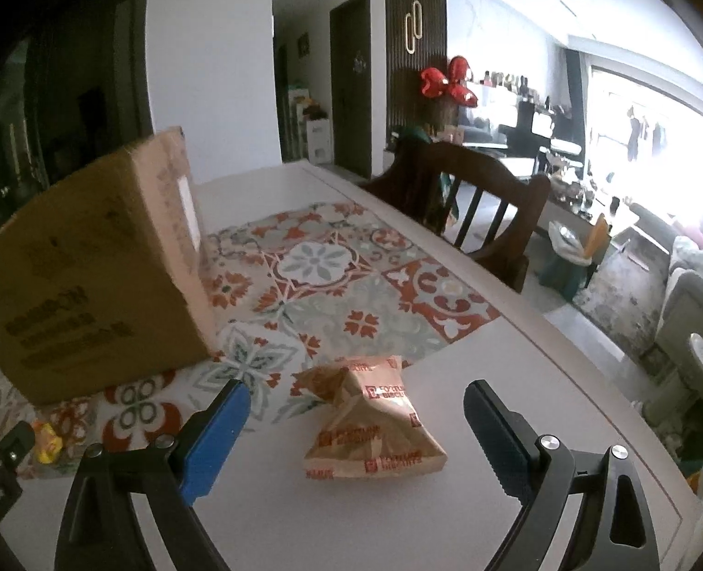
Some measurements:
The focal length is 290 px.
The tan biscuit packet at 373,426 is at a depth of 11.2 cm.
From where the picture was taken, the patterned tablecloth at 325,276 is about 26.0 cm away.
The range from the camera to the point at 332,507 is 10.9 cm.
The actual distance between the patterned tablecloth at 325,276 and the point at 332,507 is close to 19.2 cm.
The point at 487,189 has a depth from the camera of 41.8 cm.
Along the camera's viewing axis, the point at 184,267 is 16.2 cm out.
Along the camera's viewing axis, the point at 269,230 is 34.3 cm out.
